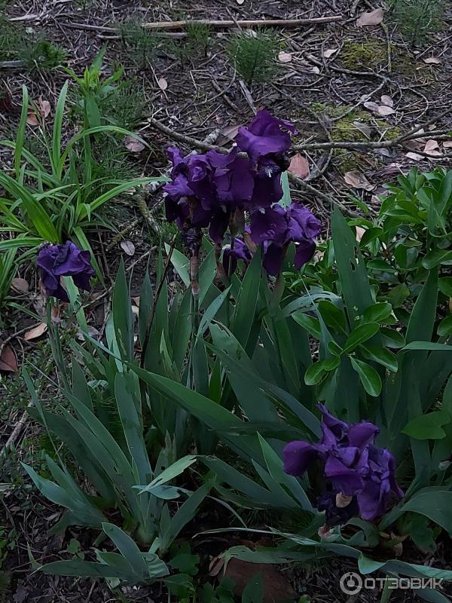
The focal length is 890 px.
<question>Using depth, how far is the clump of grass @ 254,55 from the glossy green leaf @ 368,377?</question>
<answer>About 115 cm.</answer>
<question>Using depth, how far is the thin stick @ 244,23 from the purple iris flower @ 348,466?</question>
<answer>About 158 cm.</answer>
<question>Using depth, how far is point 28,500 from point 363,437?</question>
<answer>About 56 cm.</answer>
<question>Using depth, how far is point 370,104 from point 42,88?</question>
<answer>About 74 cm.</answer>
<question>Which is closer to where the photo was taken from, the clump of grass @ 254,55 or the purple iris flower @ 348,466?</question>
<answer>The purple iris flower is in front.</answer>
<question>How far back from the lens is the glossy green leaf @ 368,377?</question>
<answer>Looks like 109 cm.</answer>
